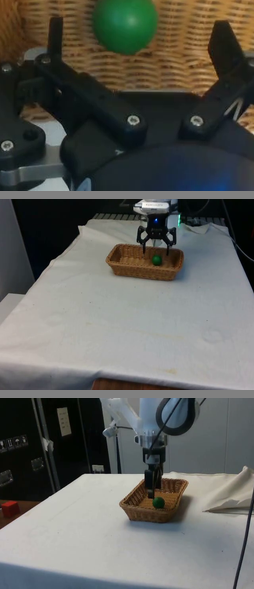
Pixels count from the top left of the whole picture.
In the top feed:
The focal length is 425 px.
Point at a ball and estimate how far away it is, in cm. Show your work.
Location: (125, 20)
Edge pixels: (92, 17), (157, 24)
Span in pixels = √((157 - 92)² + (24 - 17)²) = 65 px
Physical span ≈ 4.3 cm
Distance = focal length · physical span / span in pixels = 425 · 4.3 / 65 = 28.1 cm
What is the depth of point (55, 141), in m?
0.41
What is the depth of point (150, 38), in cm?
28.8
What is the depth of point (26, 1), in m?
0.30
